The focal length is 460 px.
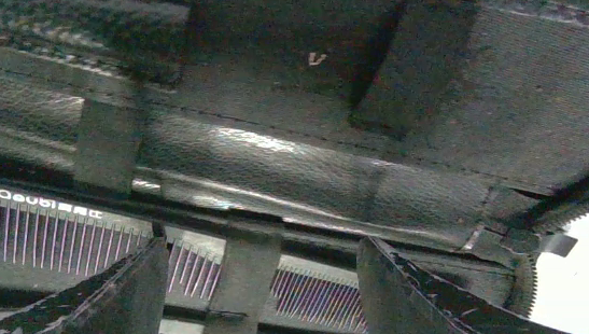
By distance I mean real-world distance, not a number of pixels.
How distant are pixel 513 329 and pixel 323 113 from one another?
73mm

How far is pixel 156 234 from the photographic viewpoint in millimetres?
144

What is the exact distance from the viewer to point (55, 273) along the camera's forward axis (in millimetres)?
144

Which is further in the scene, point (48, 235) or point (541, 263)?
point (541, 263)

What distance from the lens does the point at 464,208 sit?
0.518ft

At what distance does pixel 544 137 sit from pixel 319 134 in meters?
0.069

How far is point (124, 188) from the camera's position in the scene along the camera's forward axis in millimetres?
136

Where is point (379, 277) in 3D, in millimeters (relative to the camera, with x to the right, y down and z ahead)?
(22, 29, 123)

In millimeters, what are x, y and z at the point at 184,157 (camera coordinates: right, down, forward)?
(-32, -3, 134)

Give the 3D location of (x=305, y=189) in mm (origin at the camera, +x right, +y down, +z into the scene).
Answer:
(3, 7, 145)

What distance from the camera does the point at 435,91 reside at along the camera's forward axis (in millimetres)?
128

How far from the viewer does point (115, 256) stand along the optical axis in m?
0.145

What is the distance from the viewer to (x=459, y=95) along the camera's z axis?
0.430 feet

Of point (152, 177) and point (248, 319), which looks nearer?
point (152, 177)

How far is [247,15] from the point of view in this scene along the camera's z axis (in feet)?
0.358

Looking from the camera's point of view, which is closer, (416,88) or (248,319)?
(416,88)

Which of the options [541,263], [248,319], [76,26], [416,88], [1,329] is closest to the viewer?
[1,329]

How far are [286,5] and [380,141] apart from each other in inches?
1.95

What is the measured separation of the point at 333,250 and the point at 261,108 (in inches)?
2.31

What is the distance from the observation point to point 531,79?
0.131 m

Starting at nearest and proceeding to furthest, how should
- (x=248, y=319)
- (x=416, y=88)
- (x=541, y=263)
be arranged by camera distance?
(x=416, y=88)
(x=248, y=319)
(x=541, y=263)

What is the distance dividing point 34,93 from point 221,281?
0.081 metres

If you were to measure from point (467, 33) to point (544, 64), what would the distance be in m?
0.026
